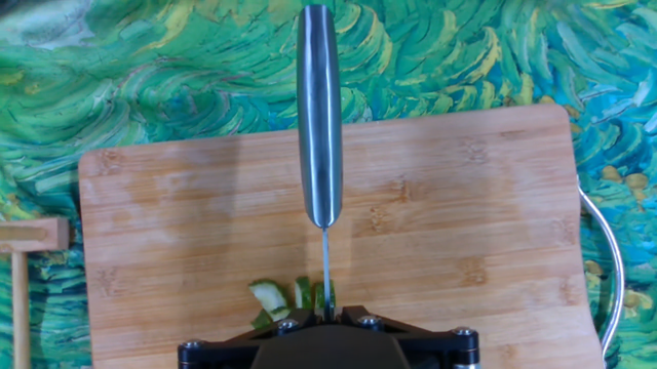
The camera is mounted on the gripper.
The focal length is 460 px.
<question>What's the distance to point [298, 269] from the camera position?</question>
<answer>32.1 cm</answer>
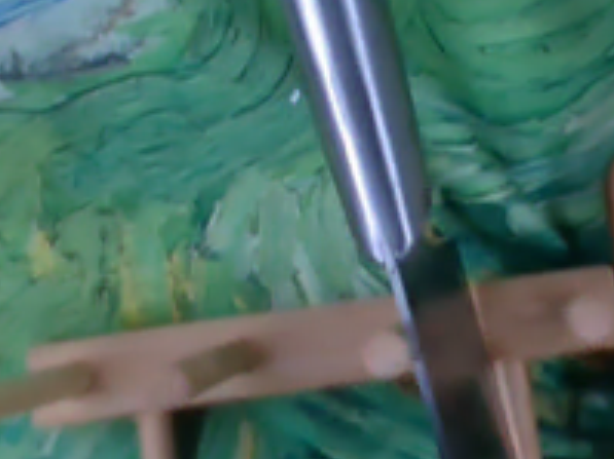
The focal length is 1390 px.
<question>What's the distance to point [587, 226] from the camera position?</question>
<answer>38.1 cm</answer>
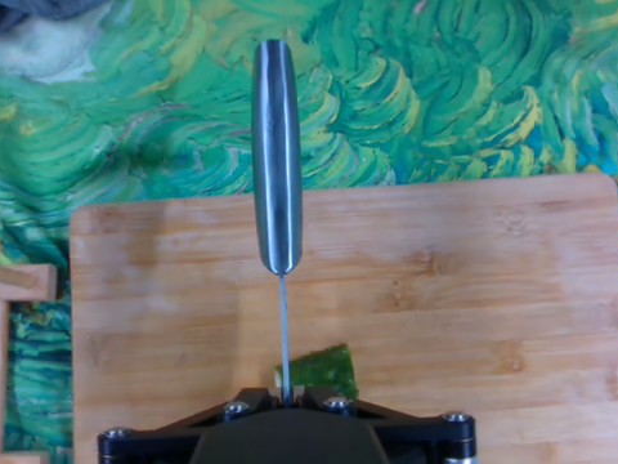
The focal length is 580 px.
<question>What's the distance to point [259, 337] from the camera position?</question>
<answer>35.5 cm</answer>
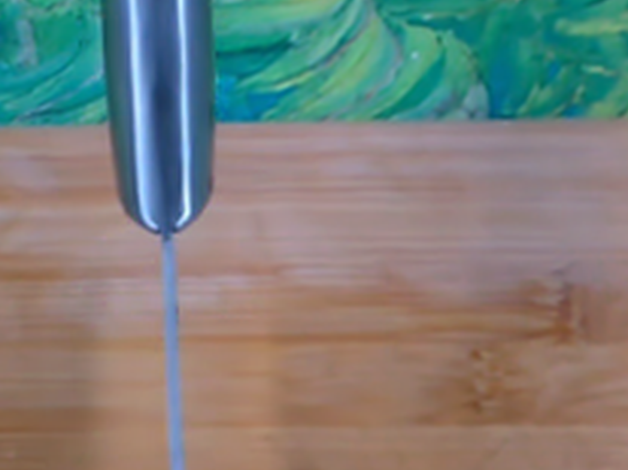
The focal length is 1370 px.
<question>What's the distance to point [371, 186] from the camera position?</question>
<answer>36.2 cm</answer>
